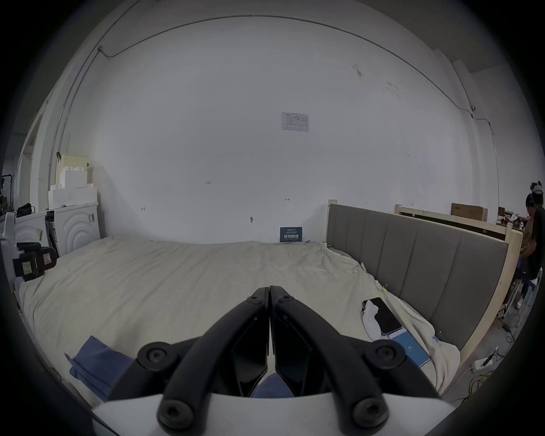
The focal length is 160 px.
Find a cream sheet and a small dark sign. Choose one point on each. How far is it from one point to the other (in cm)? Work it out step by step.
Cream sheet: at (174, 302), depth: about 45.1 cm
Small dark sign: at (288, 234), depth: about 126.7 cm
Difference across the image: about 49.9 cm
Depth difference = 126.7 - 45.1 = 81.6 cm
Straight-line distance = sqrt(difference across the image^2 + depth difference^2) = sqrt(49.9^2 + 81.6^2) = 95.6 cm
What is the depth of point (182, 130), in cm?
105.8
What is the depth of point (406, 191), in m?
1.321
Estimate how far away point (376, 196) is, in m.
1.295
